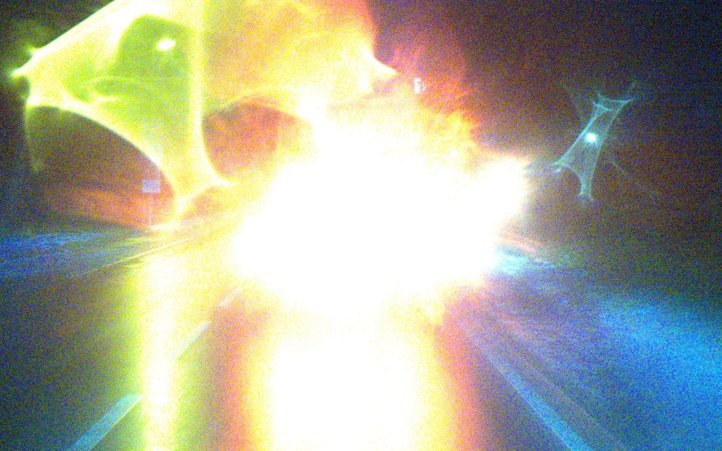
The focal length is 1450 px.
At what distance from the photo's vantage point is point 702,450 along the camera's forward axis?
860 cm

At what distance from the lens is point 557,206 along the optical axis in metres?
46.4

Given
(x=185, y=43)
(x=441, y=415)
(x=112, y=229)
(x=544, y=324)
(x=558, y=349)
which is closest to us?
(x=441, y=415)

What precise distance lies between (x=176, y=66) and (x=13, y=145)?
26.5 feet

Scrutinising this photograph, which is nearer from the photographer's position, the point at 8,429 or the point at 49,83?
the point at 8,429

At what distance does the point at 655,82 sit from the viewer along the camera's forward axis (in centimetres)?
3932

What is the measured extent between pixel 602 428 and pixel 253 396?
2.92 m

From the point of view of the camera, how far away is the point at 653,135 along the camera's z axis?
43.5 meters

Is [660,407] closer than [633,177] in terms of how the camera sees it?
Yes

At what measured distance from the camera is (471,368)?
13121mm

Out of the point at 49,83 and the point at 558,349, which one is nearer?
the point at 558,349

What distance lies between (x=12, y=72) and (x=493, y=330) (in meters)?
29.4

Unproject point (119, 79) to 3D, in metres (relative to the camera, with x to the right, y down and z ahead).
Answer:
(-7.37, -4.43, 44.41)

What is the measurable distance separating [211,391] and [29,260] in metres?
18.4

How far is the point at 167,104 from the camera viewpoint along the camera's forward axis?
48847 mm

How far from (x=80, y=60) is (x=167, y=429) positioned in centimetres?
3575

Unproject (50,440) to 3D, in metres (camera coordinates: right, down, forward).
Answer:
(-1.85, 1.27, 8.67)

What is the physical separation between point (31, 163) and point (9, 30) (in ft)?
19.5

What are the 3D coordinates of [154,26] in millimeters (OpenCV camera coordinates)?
(-6913, -6637, 48726)

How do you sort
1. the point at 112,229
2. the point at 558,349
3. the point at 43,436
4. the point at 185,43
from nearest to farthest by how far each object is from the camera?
the point at 43,436 < the point at 558,349 < the point at 112,229 < the point at 185,43

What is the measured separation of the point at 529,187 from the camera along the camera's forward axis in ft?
153

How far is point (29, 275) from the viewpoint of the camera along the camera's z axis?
24.7 meters

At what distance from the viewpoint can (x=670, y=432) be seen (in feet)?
29.7
